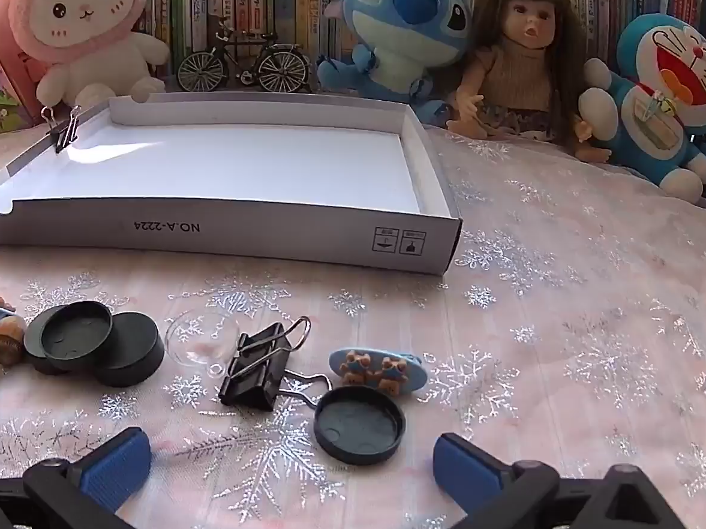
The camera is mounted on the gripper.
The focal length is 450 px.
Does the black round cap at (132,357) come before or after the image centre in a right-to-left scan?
After

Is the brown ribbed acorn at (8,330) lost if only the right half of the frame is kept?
Yes

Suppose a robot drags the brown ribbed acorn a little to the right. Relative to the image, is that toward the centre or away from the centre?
Toward the centre

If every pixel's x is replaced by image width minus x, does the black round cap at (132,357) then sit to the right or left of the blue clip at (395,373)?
Right

